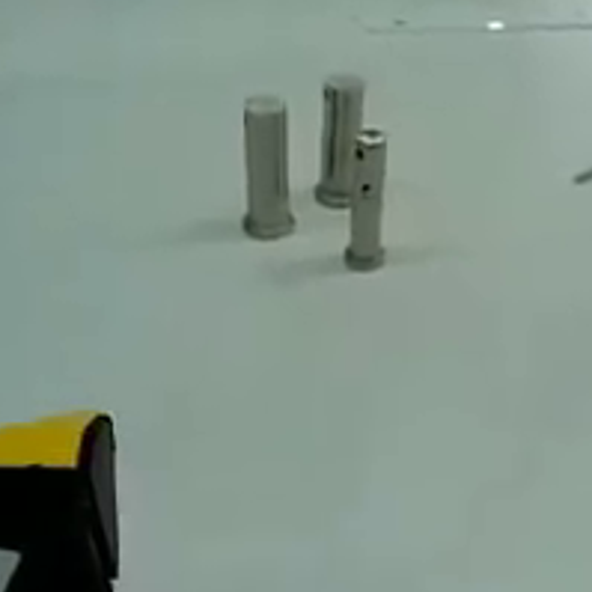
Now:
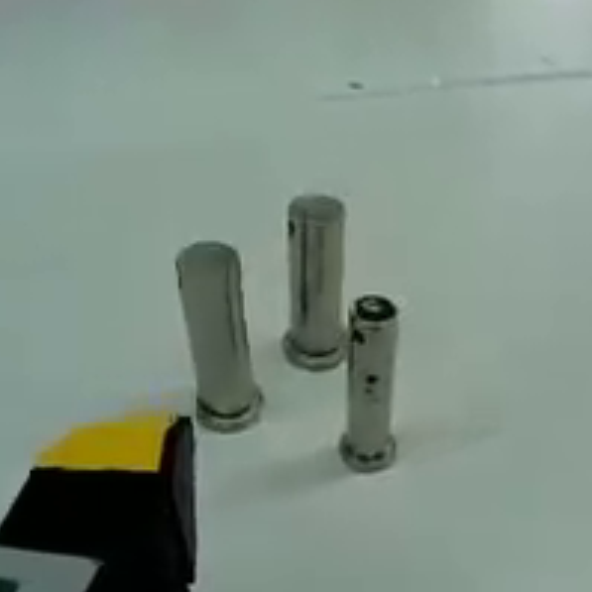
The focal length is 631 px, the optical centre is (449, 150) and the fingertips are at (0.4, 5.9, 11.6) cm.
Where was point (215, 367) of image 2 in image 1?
[262, 195]
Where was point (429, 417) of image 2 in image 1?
[419, 244]
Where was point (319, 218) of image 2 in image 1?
[346, 93]
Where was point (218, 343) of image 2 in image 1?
[266, 178]
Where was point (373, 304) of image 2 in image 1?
[372, 138]
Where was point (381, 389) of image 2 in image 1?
[373, 195]
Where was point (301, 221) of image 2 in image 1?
[333, 93]
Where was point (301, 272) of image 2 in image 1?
[331, 134]
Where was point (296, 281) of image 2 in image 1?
[326, 142]
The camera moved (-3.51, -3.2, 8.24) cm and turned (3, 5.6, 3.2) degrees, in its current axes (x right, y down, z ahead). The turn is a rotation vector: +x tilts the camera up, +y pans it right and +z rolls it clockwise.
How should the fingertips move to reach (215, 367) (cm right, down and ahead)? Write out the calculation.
Match in image 1: (262, 195)
Lens distortion: too large to triangulate
Depth ≈ 18.2 cm
Right of the camera ≈ -7.4 cm
Down from the camera ≈ 6.9 cm
From the fingertips = (right, down, depth) - fingertips = (-7.4, 6.9, 18.2) - (0.4, 5.9, 11.6) = (-7.8, 1.0, 6.6) cm
Between the fingers? no
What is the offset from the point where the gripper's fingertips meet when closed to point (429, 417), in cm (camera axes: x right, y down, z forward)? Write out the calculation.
Match in image 1: (419, 244)
Lens distortion: too large to triangulate
Depth ≈ 20.9 cm
Right of the camera ≈ -0.7 cm
Down from the camera ≈ 9.5 cm
From the fingertips = (right, down, depth) - fingertips = (-0.7, 9.5, 20.9) - (0.4, 5.9, 11.6) = (-1.1, 3.6, 9.3) cm
Between the fingers? no
